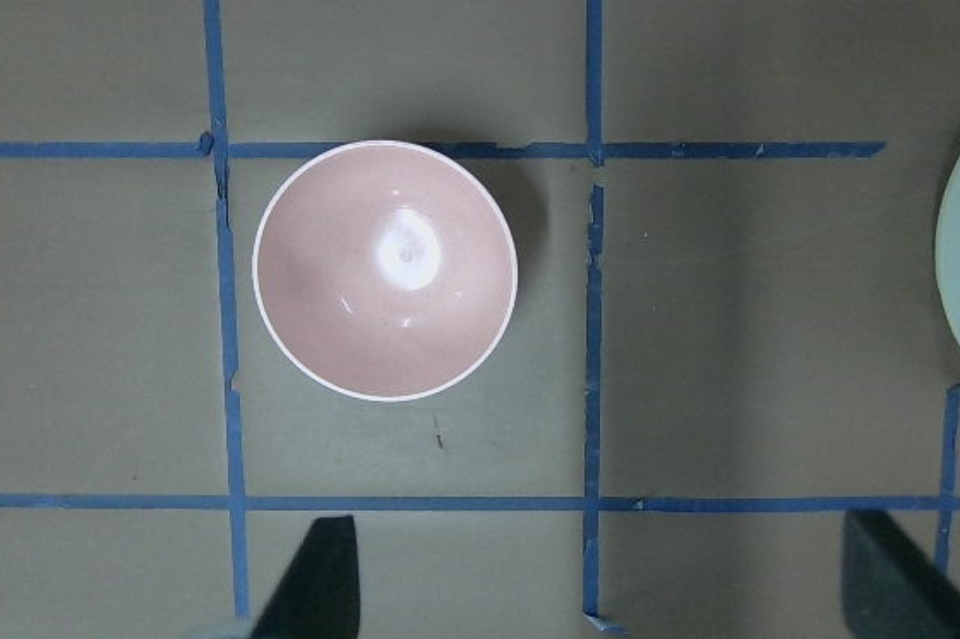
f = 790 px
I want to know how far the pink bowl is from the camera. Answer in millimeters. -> 510 millimetres
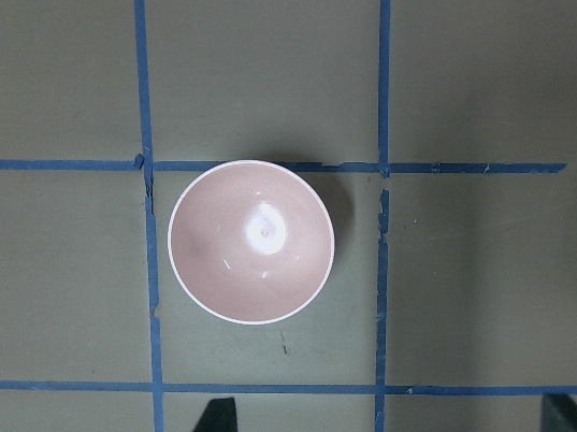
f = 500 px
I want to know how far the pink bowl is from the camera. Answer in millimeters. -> 509 millimetres
